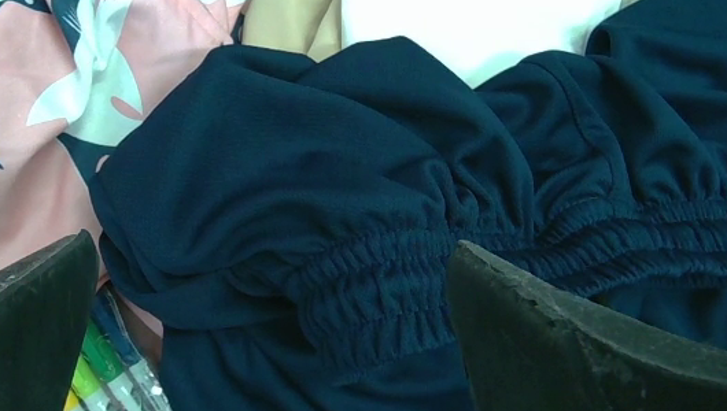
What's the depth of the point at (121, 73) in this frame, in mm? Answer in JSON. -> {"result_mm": 247}
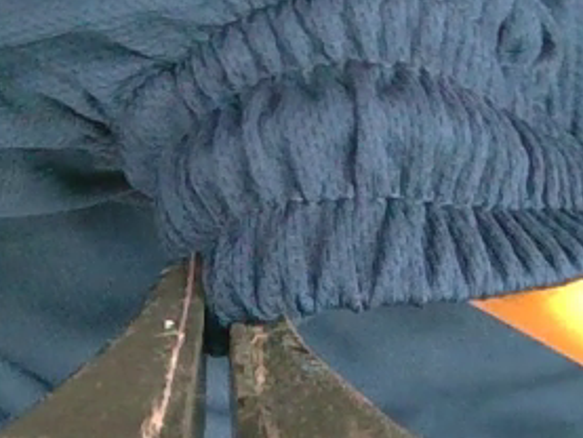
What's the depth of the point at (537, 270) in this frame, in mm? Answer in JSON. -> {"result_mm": 133}
